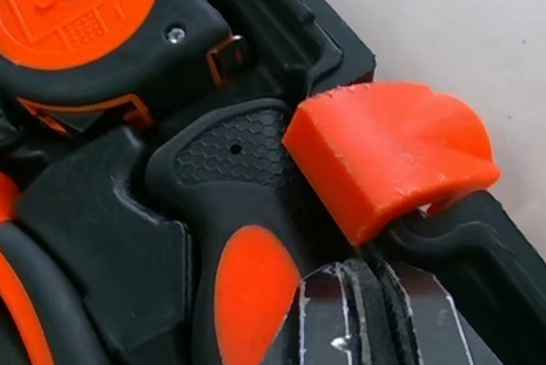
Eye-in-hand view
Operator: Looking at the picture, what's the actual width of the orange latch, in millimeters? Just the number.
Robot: 39
